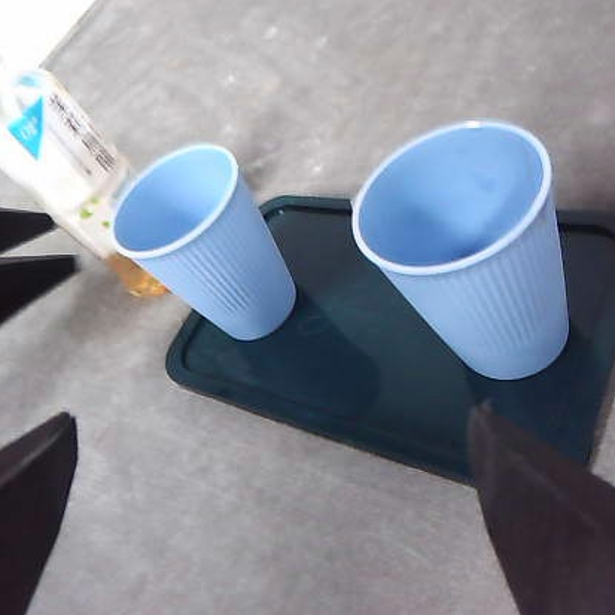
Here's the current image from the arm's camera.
How far am I from the tray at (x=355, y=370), measured at the fingertips?
26.1 centimeters
Vertical offset of the bottle at (x=30, y=124) w.r.t. gripper axis, end-effector frame.
Up 0.7 centimeters
sideways move needed to align with the bottle at (x=30, y=124)?
Left 14.8 centimeters
camera to the bottle at (x=30, y=124) distance pls
41.2 centimeters
